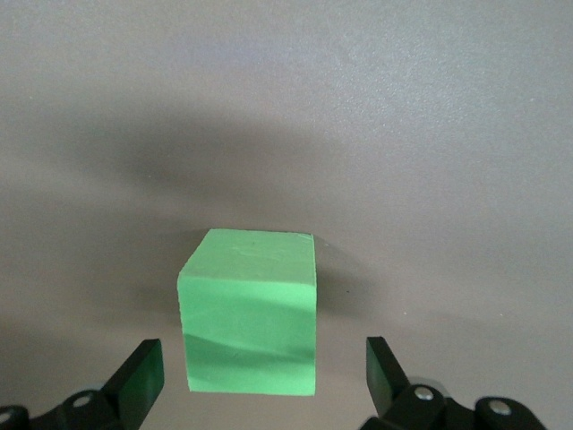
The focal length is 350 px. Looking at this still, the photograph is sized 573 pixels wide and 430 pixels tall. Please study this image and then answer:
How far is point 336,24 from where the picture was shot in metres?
0.165

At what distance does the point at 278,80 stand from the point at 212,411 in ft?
0.718

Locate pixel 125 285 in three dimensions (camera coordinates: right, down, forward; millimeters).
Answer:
(-100, 42, 211)

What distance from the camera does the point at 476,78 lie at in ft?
0.556

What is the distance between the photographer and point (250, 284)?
14.3 centimetres

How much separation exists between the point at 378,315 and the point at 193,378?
0.113m

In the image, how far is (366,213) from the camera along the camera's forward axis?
19.2cm

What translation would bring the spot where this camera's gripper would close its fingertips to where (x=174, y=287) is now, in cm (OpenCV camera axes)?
(-5.9, -1.7, 4.6)

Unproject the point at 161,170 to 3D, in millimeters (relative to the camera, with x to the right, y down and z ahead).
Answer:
(-70, -25, 189)

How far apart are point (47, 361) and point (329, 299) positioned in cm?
19.3

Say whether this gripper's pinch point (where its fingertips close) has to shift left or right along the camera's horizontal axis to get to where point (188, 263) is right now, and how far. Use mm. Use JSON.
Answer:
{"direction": "left", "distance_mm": 34}

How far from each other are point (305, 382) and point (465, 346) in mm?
119

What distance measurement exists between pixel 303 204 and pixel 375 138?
52mm

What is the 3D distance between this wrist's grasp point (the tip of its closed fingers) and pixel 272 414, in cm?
10.6

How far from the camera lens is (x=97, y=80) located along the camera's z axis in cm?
17.6

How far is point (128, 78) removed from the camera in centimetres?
17.6

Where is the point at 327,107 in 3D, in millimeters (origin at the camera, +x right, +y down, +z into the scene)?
(20, -56, 176)

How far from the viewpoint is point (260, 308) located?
5.73 inches

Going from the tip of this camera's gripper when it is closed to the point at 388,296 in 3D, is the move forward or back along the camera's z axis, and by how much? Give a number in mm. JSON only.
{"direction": "forward", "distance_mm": 43}

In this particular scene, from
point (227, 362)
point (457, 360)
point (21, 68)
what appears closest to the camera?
point (227, 362)

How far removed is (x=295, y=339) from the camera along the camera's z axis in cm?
14.9

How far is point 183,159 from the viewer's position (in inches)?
7.36

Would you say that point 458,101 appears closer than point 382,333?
Yes

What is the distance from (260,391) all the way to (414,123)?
0.150 meters

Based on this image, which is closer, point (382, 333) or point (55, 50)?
point (55, 50)

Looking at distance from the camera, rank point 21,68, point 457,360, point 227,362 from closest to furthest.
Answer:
1. point 227,362
2. point 21,68
3. point 457,360
